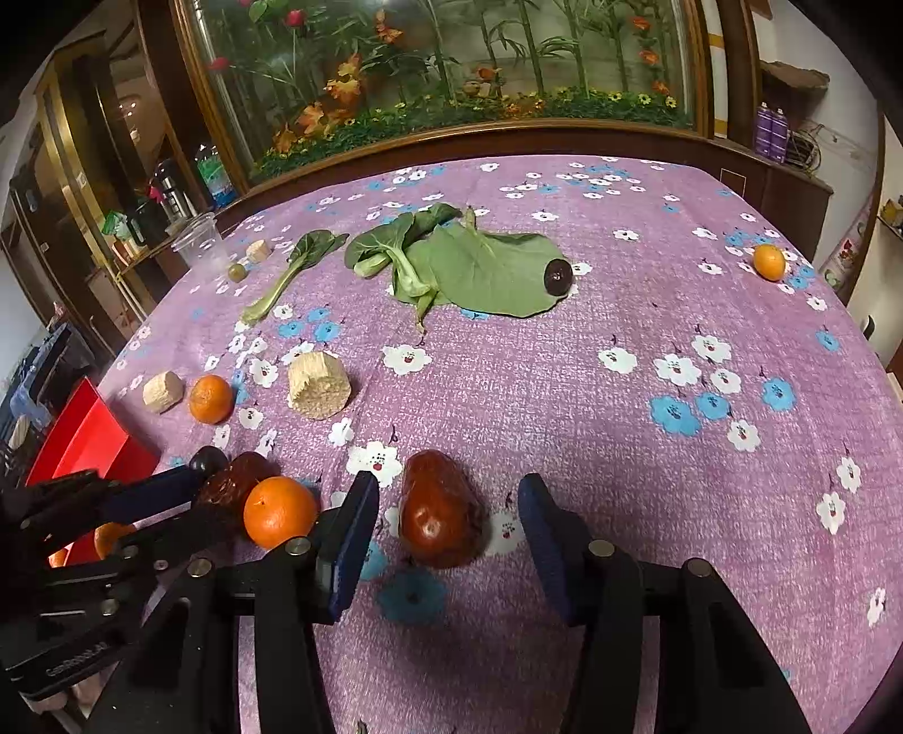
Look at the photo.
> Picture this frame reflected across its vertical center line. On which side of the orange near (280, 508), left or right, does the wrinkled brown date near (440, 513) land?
left
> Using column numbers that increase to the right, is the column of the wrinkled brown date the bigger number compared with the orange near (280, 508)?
yes
